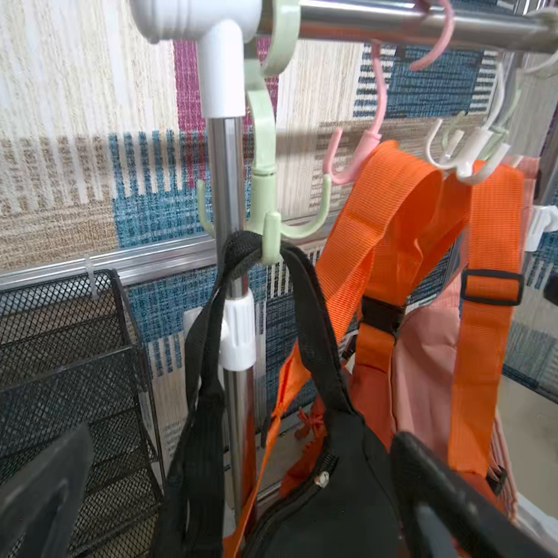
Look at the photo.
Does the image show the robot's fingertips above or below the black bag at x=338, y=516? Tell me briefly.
In the image, the robot's fingertips are above the black bag at x=338, y=516.
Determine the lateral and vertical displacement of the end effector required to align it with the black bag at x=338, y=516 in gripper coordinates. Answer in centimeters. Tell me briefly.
The gripper should go 7cm right and 18cm down.
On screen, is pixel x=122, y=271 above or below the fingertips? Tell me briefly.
Pixel x=122, y=271 appears above the fingertips in the picture.
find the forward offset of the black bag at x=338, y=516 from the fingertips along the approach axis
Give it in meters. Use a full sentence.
Moving straight along its axis, the tool tip reaches the level of the black bag at x=338, y=516 after 0.07m.
